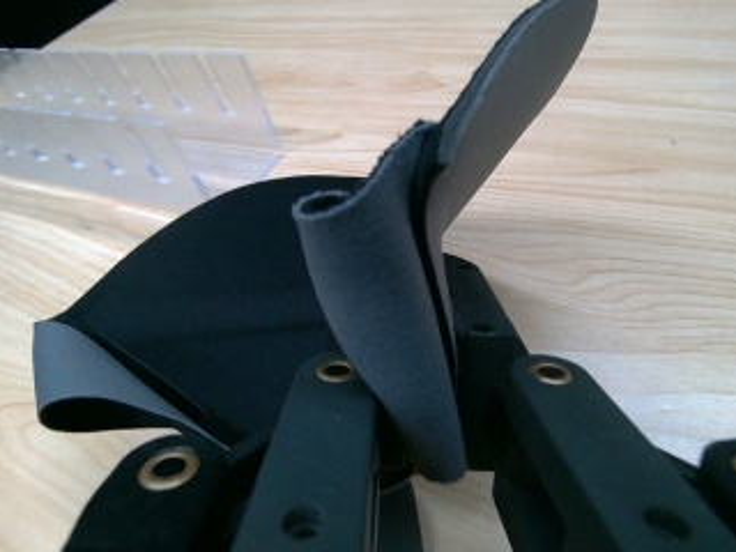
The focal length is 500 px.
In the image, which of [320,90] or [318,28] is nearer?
[320,90]

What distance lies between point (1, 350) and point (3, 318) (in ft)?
0.083

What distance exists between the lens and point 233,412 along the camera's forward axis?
18.4 centimetres

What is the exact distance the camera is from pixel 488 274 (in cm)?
22.1

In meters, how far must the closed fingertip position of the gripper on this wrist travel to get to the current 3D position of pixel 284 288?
0.110

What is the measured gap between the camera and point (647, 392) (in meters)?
0.174

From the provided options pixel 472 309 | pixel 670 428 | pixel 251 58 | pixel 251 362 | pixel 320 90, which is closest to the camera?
pixel 472 309

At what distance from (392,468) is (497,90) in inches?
2.35

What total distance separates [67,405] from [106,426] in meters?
0.016

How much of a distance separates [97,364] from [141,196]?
0.490 ft

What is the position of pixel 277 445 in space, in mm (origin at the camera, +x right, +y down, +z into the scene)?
(-11, 21, 62)

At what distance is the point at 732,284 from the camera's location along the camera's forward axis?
0.631 ft

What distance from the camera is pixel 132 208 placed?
316 mm

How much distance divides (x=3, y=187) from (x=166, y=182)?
186 millimetres

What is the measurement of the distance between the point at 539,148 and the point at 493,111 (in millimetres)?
209

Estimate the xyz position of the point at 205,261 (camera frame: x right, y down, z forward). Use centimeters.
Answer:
(-7.3, -0.7, 22.6)

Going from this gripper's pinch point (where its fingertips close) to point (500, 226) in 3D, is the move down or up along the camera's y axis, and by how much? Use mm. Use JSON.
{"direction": "up", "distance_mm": 30}

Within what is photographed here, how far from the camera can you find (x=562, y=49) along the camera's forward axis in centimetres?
8.4

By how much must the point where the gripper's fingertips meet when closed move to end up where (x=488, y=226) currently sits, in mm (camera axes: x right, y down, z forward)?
(48, -30, 126)

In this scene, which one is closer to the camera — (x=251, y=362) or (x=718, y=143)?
(x=251, y=362)

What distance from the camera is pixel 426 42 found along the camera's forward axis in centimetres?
37.4

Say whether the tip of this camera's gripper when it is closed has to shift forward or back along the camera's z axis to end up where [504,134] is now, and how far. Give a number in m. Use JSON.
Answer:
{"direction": "back", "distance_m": 0.027}

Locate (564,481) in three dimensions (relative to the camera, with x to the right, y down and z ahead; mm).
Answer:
(22, 23, 56)

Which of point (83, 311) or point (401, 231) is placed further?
point (83, 311)

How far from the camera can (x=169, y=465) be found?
61mm

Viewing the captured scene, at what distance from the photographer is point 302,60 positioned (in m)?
0.399

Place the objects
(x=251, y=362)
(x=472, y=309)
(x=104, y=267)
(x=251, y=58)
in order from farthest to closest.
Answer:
(x=251, y=58) > (x=104, y=267) > (x=251, y=362) > (x=472, y=309)
